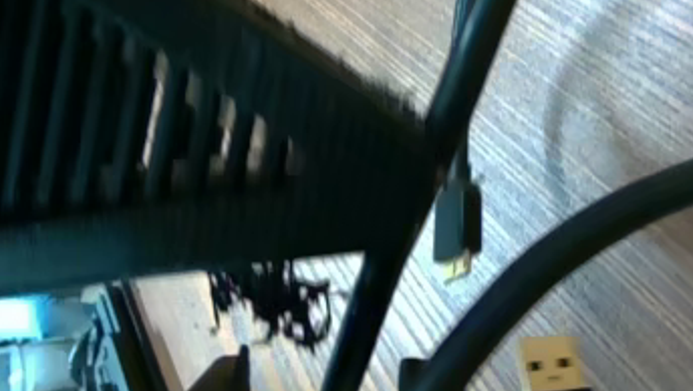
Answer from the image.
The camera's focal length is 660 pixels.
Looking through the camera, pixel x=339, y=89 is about 78 millimeters away.
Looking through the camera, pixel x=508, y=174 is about 218 millimeters away.
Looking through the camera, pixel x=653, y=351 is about 181 millimeters away.
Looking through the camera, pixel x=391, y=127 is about 80 millimeters away.
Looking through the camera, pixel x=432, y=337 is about 248 millimeters away.
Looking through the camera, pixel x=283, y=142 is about 80 millimeters away.
